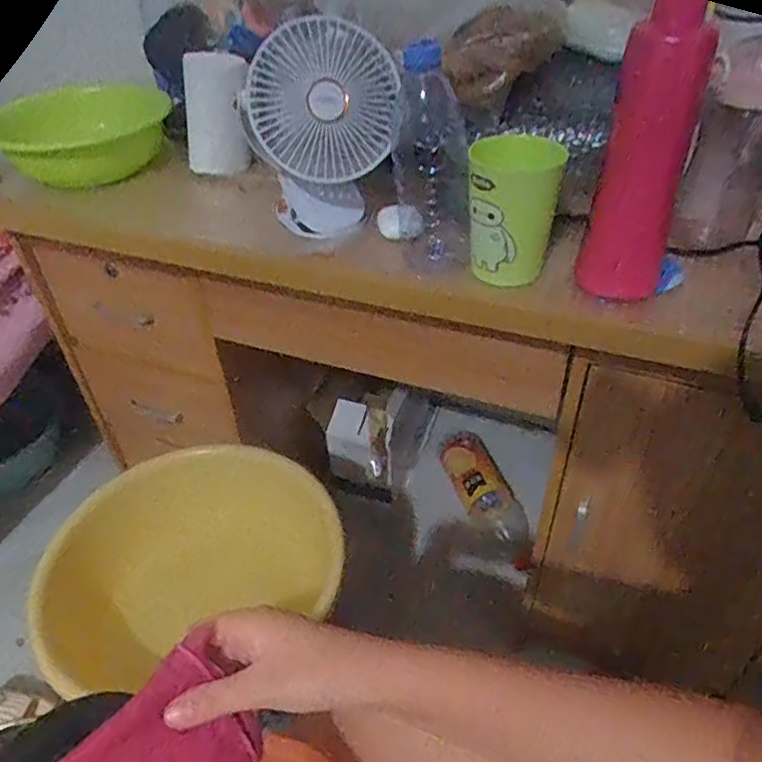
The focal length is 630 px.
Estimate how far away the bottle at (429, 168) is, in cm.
57.1
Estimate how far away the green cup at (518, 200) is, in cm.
57.4
